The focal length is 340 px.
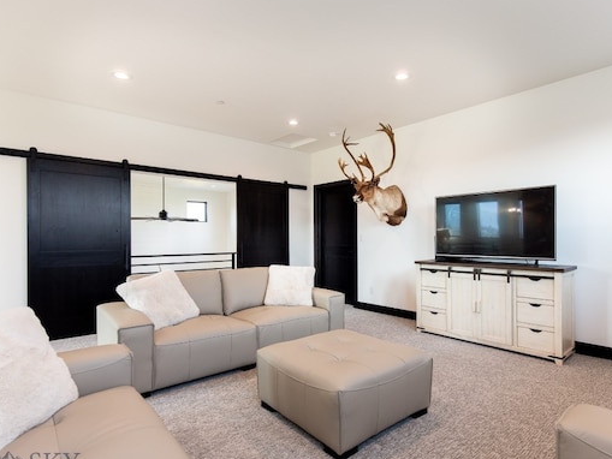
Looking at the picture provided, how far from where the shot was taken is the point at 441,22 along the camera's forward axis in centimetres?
249

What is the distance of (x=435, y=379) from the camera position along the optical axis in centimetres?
270

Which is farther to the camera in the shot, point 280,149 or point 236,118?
point 280,149

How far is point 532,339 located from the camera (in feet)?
10.2

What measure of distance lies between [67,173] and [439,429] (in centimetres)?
449

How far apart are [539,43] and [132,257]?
512cm

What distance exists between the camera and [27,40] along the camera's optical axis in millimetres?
2819

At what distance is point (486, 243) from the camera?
366cm

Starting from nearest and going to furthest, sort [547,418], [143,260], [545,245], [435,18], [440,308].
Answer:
[547,418] → [435,18] → [545,245] → [440,308] → [143,260]

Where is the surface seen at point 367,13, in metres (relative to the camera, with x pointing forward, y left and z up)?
(2.42, -0.43, 1.51)

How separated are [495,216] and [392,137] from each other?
1556 millimetres

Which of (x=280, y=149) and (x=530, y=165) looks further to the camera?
(x=280, y=149)

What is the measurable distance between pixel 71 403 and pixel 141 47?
266 centimetres

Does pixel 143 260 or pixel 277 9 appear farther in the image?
pixel 143 260

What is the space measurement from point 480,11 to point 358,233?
3.54 m

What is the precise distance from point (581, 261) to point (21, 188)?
5857mm

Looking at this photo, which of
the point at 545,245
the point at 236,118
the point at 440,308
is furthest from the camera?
the point at 236,118

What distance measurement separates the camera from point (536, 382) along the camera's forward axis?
2580mm

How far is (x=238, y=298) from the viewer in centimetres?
348

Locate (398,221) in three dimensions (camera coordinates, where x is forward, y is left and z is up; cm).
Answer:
(475, -131, 11)

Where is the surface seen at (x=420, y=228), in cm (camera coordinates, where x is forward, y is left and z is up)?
(462, -157, 1)

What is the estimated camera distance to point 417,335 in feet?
12.7

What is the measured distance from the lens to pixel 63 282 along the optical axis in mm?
3982
